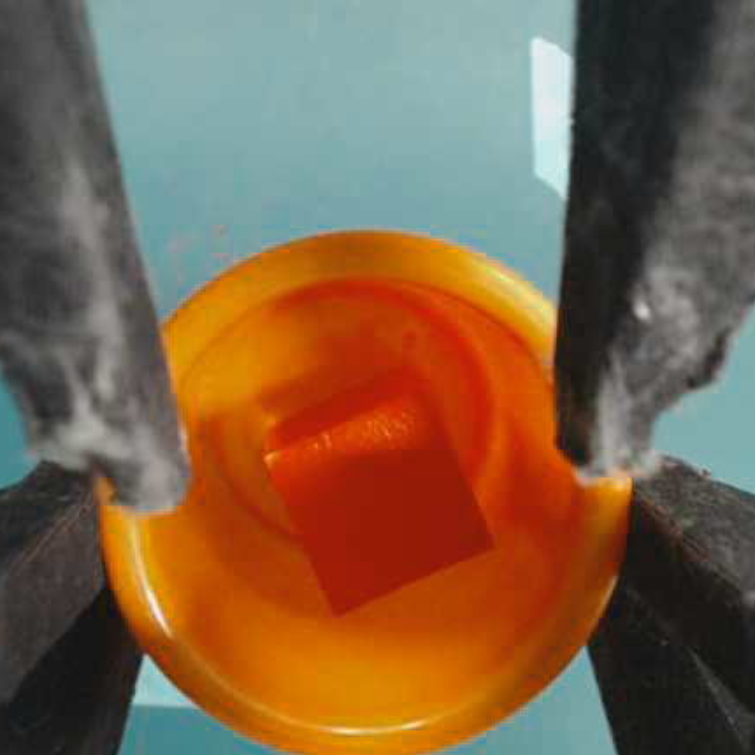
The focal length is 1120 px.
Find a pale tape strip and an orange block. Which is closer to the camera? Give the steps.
Pale tape strip: at (550, 115), depth ≈ 26.4 cm
Orange block: at (378, 501), depth ≈ 11.4 cm
Depths: 11.4 < 26.4
Closer: orange block
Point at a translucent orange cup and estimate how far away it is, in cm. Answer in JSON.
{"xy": [364, 703], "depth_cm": 11.9}
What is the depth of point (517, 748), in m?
0.263
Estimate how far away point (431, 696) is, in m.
0.119
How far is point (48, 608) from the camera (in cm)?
11.9
